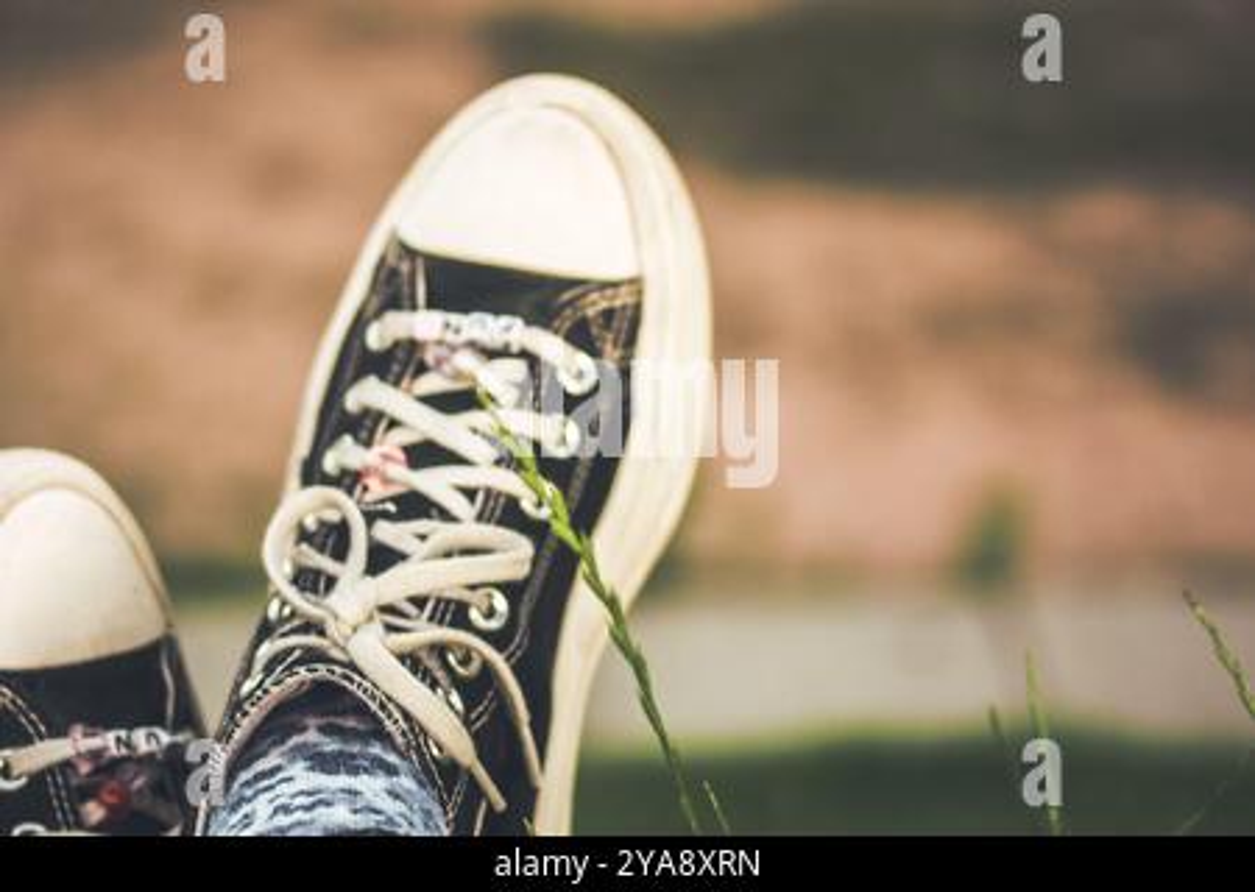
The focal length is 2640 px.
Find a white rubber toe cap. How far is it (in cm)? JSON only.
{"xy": [525, 199], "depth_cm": 70.9}
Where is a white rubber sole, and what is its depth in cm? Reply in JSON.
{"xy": [656, 405], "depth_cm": 70.5}
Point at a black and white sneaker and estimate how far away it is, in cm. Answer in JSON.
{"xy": [433, 478], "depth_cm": 67.9}
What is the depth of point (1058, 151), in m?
0.71
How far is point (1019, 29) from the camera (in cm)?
69.9
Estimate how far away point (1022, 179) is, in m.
0.71
